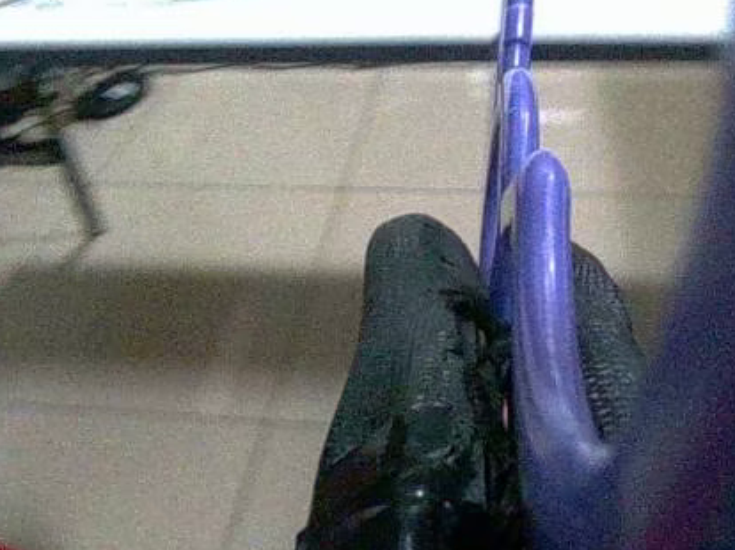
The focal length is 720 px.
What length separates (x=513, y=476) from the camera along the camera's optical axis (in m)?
0.066

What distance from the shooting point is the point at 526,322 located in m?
0.068

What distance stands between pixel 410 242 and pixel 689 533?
4.0 centimetres

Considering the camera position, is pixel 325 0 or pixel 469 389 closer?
pixel 469 389

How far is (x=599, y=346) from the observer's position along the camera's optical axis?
6.8 cm

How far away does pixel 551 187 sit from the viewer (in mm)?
77

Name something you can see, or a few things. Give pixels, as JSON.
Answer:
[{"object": "hanger", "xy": [521, 126]}]

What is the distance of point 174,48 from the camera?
1.225 feet

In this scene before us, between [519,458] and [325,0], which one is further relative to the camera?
[325,0]

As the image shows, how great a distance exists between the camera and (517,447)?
6.6cm

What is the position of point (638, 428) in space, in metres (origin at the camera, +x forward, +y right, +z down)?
(0.067, 0.026, 0.014)

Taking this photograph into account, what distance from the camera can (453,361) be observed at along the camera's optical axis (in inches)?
2.58

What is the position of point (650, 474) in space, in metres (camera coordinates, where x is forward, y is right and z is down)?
(0.066, 0.026, 0.018)

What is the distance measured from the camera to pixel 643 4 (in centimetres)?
34.4

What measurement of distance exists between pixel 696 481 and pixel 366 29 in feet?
1.077

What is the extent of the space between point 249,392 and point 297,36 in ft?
2.552

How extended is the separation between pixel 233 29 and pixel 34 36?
4.25 inches
